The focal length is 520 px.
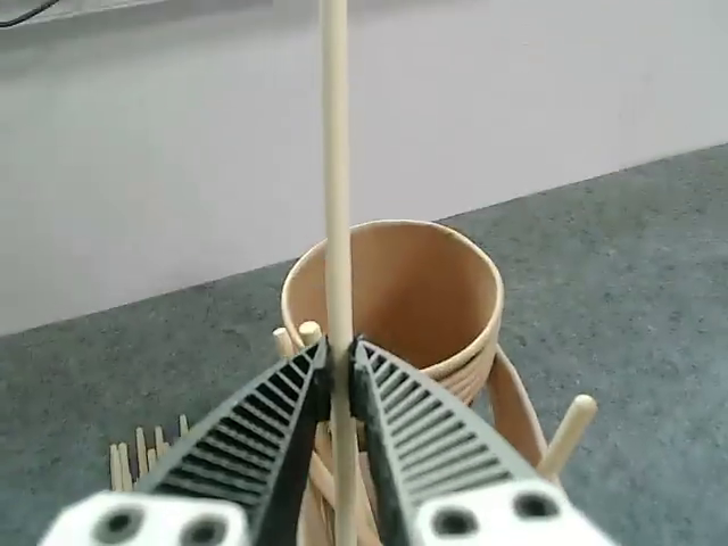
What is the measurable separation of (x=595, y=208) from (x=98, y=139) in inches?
18.96

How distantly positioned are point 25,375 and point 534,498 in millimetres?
453

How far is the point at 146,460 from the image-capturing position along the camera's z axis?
35.1 centimetres

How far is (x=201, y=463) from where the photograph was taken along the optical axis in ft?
0.293

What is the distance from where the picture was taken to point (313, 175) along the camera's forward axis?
1.674ft

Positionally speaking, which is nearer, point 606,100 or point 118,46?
point 118,46

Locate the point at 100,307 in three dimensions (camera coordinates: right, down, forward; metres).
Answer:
(-0.243, 0.039, 0.500)

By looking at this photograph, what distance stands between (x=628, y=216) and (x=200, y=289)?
1.445ft

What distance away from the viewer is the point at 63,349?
44.0 centimetres

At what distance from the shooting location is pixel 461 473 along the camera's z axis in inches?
3.33

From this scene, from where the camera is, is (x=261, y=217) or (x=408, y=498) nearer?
(x=408, y=498)

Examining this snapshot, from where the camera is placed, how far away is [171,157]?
1.483ft

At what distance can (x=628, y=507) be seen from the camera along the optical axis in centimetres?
30.6

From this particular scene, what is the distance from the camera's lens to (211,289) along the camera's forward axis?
49.8 centimetres

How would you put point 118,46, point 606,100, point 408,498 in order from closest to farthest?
point 408,498 → point 118,46 → point 606,100

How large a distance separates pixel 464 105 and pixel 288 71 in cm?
18.6

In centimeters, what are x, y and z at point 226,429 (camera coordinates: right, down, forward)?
(-2.3, 3.0, 9.6)

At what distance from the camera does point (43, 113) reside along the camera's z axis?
0.401 m

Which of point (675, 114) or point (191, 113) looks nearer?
point (191, 113)

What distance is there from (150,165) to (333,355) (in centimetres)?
38.0

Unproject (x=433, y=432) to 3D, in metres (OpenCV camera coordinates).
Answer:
(0.014, 0.030, 0.094)

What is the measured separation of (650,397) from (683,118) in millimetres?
430

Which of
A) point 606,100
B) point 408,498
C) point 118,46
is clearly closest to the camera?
point 408,498
